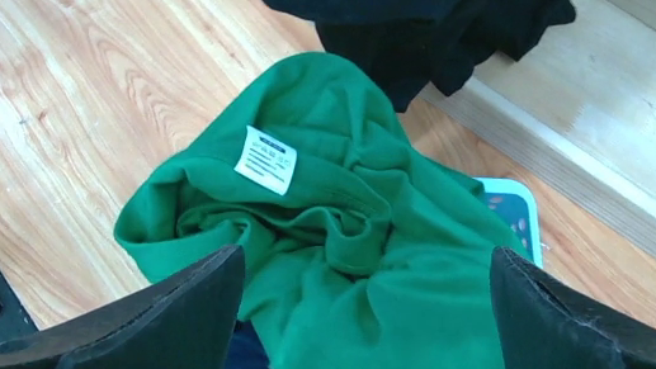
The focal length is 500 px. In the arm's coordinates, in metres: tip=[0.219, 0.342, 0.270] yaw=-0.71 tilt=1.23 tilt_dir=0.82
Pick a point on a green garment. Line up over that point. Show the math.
Green garment: pixel (367, 306)
Spot straight below the gripper: (353, 299)
Gap right in the image ≈ 0.007 m
Gap up in the image ≈ -0.003 m
Image right, in the arm's axes = (cos(yaw), sin(yaw)) = (cos(-0.71), sin(-0.71)) = (0.758, -0.652)
Image up, in the arm's axes = (-sin(yaw), cos(yaw)) = (0.652, 0.758)
Move = gap right × image right + gap up × image up = 0.007 × (0.758, -0.652) + (-0.003) × (0.652, 0.758) = (0.003, -0.007) m
Target = tip + move = (0.219, 0.342) + (0.003, -0.007) = (0.222, 0.335) m
Length of the move = √(0.003² + (-0.007)²) = 0.008 m
Already lined up (within 0.02 m)? 0.008 < 0.02, so yes
